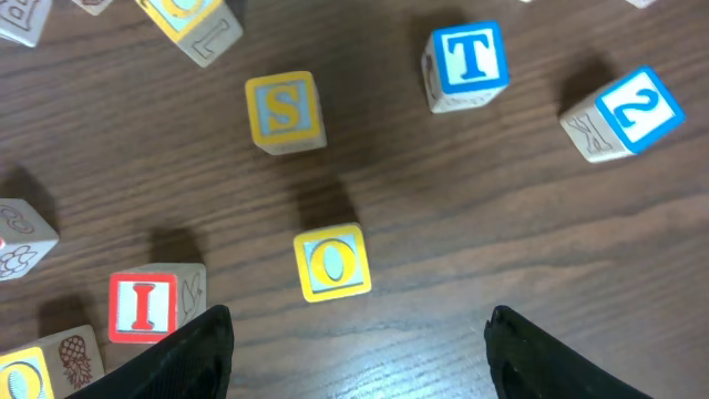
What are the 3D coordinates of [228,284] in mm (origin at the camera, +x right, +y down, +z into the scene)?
(-66, 44, 186)

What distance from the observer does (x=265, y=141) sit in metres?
0.158

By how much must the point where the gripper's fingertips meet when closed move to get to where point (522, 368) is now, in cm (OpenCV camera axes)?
(3.4, 0.0, -2.5)

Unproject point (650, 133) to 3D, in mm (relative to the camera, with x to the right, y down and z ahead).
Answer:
(128, -29, 155)

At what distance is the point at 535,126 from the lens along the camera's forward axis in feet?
0.610

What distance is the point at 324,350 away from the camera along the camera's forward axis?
18.4cm

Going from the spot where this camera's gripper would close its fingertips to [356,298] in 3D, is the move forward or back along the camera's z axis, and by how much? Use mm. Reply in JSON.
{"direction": "forward", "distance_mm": 89}

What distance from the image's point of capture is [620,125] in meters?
0.155

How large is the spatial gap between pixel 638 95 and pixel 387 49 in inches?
4.60

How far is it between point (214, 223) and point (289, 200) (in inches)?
1.62

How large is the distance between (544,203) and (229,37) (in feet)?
0.599

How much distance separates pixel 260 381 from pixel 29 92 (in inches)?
7.74

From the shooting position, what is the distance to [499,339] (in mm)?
84

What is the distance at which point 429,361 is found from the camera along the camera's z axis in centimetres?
18.3

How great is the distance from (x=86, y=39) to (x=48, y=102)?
4.0 cm

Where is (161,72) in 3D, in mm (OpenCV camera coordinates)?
(-104, -68, 190)

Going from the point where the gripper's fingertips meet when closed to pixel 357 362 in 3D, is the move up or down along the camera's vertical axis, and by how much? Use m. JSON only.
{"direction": "down", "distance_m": 0.050}

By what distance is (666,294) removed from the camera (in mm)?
182

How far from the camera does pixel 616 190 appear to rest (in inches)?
7.25

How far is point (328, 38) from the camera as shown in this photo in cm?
18.9

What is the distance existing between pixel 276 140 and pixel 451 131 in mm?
89

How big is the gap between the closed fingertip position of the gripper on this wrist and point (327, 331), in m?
0.097
